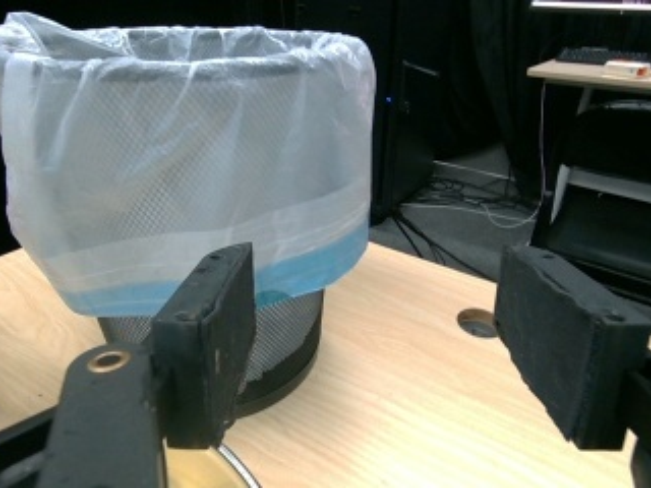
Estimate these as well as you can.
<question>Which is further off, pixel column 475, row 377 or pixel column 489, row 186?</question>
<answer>Pixel column 489, row 186.</answer>
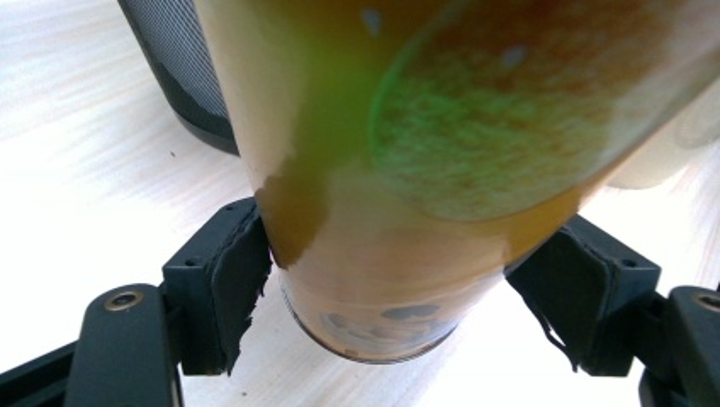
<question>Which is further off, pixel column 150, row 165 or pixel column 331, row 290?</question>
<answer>Pixel column 150, row 165.</answer>
